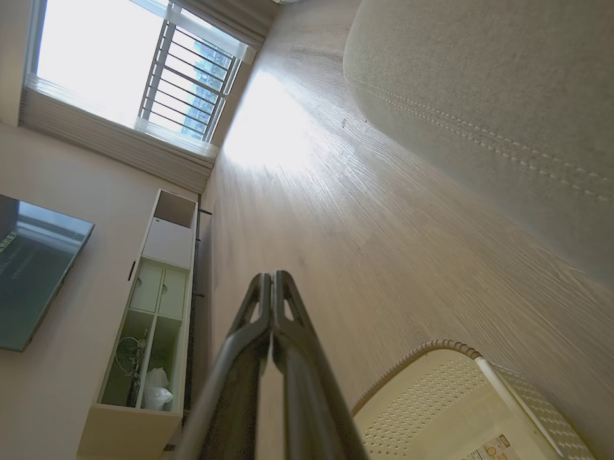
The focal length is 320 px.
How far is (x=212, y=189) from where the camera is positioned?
3294 mm

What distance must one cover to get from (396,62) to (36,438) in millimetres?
1782

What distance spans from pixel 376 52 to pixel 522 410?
1.218 ft

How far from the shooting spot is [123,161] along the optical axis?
3326 mm

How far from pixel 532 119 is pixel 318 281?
2.705ft

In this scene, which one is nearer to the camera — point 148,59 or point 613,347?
point 613,347

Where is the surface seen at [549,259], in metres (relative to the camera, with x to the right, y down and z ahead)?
(0.332, 0.041, 0.474)

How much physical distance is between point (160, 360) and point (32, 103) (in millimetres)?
3048

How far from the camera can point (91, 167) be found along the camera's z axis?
9.735 ft

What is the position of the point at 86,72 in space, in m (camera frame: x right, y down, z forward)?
(-2.292, -1.652, 3.033)

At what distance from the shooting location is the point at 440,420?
474 mm

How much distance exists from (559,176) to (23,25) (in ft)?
13.078

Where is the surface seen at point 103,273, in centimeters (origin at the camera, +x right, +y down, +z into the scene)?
(-137.9, 30.2, 201.1)

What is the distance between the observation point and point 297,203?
1265mm

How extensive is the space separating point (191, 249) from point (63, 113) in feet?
7.579

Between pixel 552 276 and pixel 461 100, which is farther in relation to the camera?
pixel 552 276

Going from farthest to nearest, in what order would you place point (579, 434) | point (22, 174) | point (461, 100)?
point (22, 174)
point (579, 434)
point (461, 100)

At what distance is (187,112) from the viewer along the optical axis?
348.5cm

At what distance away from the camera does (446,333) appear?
0.565 metres

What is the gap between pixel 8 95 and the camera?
2.713 meters

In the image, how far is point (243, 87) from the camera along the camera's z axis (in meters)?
3.392

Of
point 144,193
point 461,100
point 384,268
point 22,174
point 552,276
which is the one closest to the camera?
point 461,100

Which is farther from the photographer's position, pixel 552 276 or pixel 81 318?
pixel 81 318
